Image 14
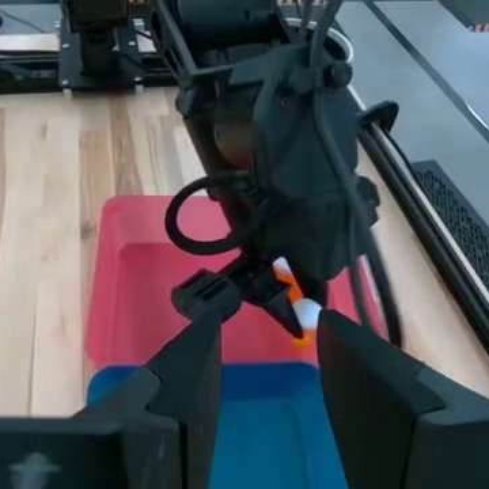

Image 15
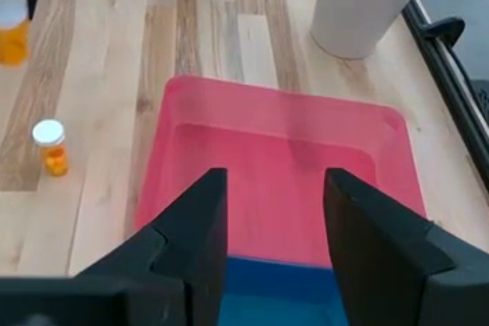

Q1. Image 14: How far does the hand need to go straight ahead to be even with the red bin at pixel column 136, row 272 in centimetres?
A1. approximately 36.5 centimeters

